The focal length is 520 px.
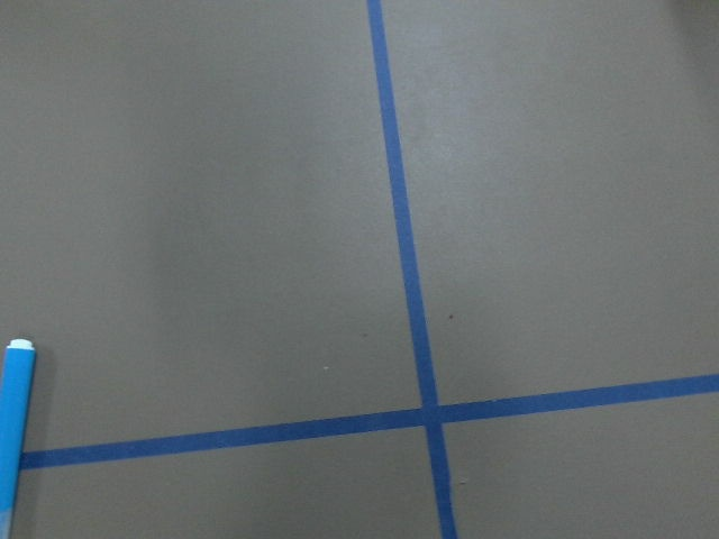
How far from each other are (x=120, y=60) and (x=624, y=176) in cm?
37.3

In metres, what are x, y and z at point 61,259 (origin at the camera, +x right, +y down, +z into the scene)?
(-0.206, -0.005, 0.358)

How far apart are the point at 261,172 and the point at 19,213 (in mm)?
178

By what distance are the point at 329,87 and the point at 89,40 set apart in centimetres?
19.9

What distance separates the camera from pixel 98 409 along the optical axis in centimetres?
32.7

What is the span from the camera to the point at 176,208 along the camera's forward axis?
359mm

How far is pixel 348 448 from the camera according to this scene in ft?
1.00

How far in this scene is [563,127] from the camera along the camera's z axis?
0.35 metres

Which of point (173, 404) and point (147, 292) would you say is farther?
point (147, 292)

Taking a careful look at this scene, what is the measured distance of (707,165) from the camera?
32.9 centimetres

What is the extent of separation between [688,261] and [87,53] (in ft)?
1.48

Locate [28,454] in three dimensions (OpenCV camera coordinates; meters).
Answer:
(-0.208, 0.117, 0.323)

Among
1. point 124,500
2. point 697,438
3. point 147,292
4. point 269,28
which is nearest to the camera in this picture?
point 697,438

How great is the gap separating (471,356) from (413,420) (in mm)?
51

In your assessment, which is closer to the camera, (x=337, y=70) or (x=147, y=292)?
(x=147, y=292)

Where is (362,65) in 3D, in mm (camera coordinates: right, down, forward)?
(2, -146, 374)

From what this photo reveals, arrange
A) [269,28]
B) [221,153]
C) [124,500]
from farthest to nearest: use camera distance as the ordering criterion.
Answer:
[269,28]
[221,153]
[124,500]

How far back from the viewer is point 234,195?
357mm

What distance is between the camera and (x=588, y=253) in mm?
322

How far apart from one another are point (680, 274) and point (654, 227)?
3.2 centimetres

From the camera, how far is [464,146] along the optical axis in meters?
0.35

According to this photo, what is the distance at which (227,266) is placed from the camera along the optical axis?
34.4cm

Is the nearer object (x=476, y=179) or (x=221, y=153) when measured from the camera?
(x=476, y=179)
